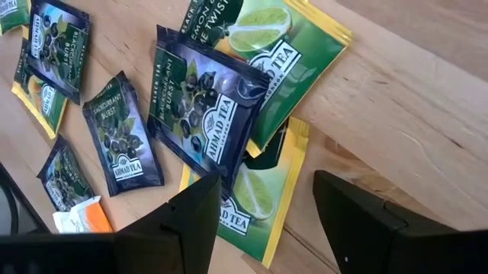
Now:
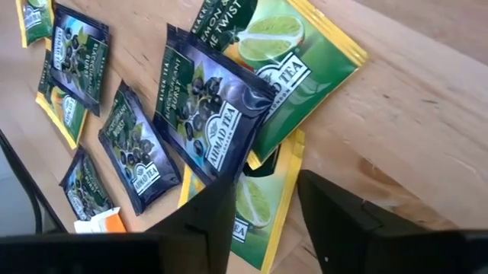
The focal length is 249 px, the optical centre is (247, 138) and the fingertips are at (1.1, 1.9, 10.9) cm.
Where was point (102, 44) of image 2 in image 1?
[82, 32]
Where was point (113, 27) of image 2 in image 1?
[94, 14]
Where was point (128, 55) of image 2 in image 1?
[109, 43]
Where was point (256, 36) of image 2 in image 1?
[246, 29]
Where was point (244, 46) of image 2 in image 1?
[234, 39]
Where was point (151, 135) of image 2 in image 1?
[141, 132]
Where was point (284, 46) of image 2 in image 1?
[273, 34]
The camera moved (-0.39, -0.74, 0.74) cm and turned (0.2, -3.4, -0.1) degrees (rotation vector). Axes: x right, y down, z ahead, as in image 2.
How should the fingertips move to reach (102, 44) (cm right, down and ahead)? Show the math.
Same point in image 1: (82, 32)
Lens distortion: small
Without the rotation = (82, 32) rotated by (-0.2, 3.4, 0.1) degrees = (103, 37)
Disparity in y = 37 - 44 = -7 px, too small to triangulate
Depth ~ 14.7 cm
Right of the camera = (x - centre x) * depth / focal length = (102 - 247) * 14.7 / 249 = -8.6 cm
Down from the camera = (y - centre y) * depth / focal length = (44 - 138) * 14.7 / 249 = -5.5 cm
Offset = (right, down, depth) - fingertips = (-8.6, -5.5, 14.7) - (1.1, 1.9, 10.9) = (-9.7, -7.4, 3.8) cm
Between the fingers? no
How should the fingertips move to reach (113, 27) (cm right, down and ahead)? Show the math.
Same point in image 1: (94, 14)
Lens distortion: small
Without the rotation = (94, 14) rotated by (-0.2, 3.4, 0.1) degrees = (114, 19)
Disparity in y = 19 - 27 = -8 px, too small to triangulate
Depth ~ 14.0 cm
Right of the camera = (x - centre x) * depth / focal length = (113 - 247) * 14.0 / 249 = -7.5 cm
Down from the camera = (y - centre y) * depth / focal length = (27 - 138) * 14.0 / 249 = -6.2 cm
Offset = (right, down, depth) - fingertips = (-7.5, -6.2, 14.0) - (1.1, 1.9, 10.9) = (-8.6, -8.1, 3.1) cm
Between the fingers? no
